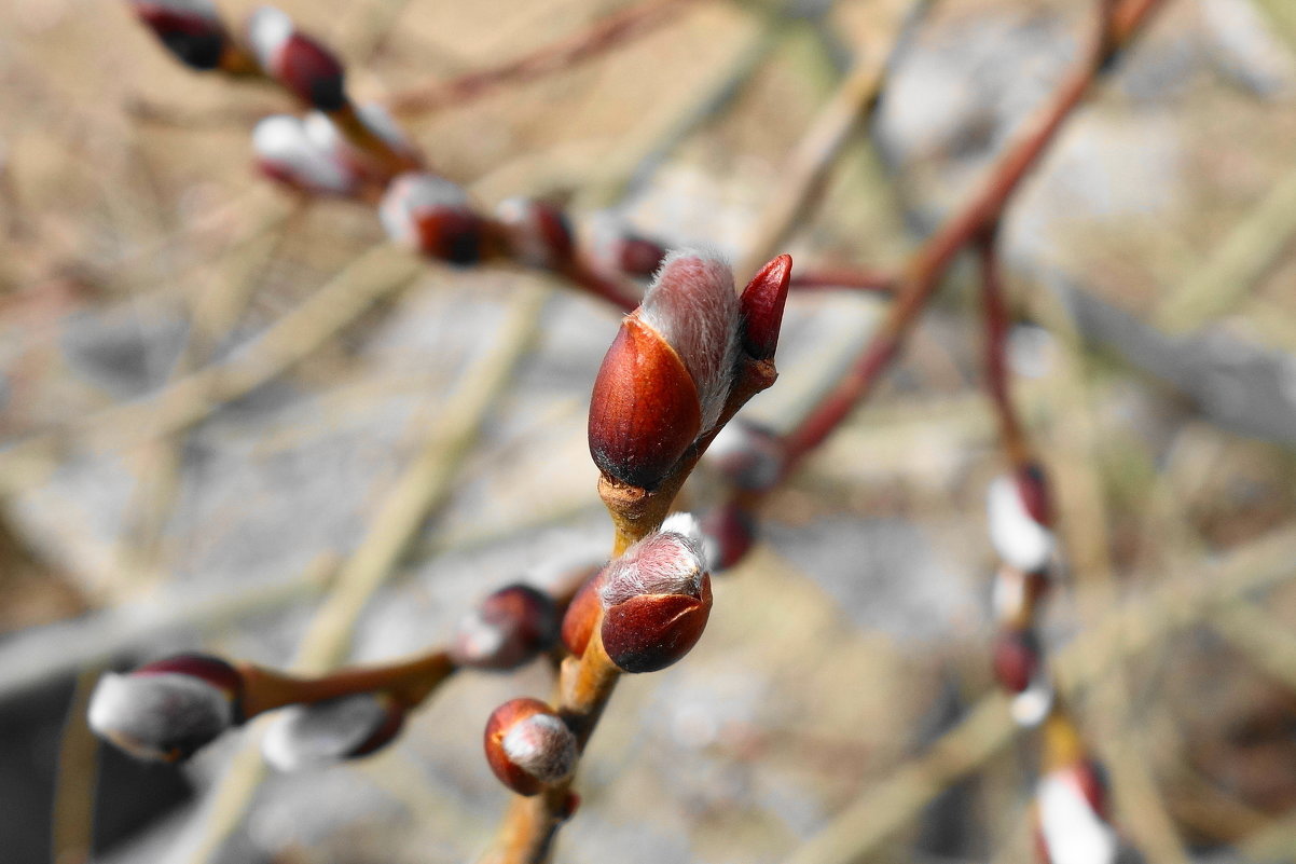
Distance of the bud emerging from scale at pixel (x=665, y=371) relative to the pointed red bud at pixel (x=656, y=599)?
1.3 centimetres

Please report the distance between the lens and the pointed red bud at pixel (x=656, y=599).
7.1 centimetres

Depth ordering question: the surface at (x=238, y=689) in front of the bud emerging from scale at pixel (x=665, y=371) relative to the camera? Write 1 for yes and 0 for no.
0

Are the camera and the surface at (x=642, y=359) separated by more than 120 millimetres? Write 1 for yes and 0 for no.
0

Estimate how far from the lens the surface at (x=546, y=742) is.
8.4 centimetres

